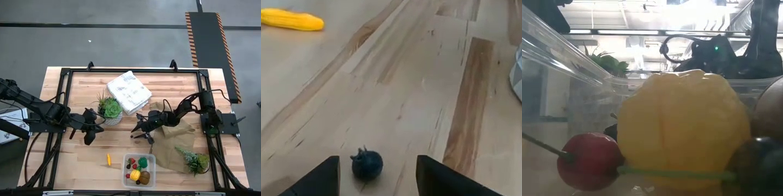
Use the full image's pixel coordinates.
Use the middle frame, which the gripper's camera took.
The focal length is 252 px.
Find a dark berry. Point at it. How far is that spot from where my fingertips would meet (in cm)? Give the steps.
Where the fingertips would meet: pixel (382, 165), depth ≈ 10.9 cm
Dark berry: pixel (367, 165), depth ≈ 11.6 cm
Ahead = object depth - fingertip depth = 11.6 - 10.9 = 0.7 cm
Right of the fingertips ≈ -0.6 cm
Down from the fingertips ≈ 0.1 cm
Straight-line distance = sqrt(ahead^2 + right^2 + down^2) = sqrt(0.7^2 + (-0.6)^2 + 0.1^2) = 0.9 cm
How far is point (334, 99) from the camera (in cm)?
16.4
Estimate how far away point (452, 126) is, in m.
0.150
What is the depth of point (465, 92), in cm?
17.6
